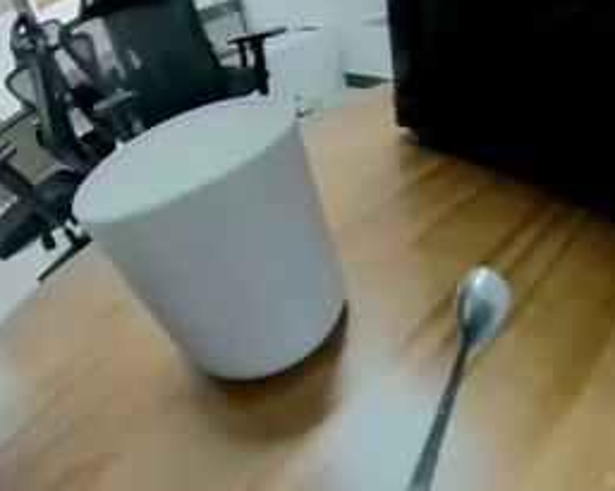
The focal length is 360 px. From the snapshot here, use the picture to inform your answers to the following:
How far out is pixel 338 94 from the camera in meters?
2.825

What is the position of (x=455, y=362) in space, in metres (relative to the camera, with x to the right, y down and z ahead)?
(0.061, 0.047, 0.134)

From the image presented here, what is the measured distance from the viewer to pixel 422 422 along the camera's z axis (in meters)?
0.118

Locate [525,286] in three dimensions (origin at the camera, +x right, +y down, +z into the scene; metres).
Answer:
(0.105, 0.015, 0.157)

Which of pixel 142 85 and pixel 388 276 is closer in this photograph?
pixel 388 276

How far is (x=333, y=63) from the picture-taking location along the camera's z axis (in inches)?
109.50

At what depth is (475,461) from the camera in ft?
0.329

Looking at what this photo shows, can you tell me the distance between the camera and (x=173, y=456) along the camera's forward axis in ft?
0.447

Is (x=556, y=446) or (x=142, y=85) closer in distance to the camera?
(x=556, y=446)

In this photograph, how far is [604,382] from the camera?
0.350 feet

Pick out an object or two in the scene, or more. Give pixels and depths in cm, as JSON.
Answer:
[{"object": "slim silver metal spoon", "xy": [443, 398], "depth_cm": 12.3}]

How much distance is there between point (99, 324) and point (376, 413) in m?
0.190

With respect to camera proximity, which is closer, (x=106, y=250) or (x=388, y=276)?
(x=106, y=250)

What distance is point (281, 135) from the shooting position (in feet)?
0.382

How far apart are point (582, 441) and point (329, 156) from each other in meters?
0.273

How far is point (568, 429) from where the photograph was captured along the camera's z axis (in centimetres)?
9.7

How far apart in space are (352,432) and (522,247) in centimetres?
13.6

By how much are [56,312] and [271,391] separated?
0.204 m
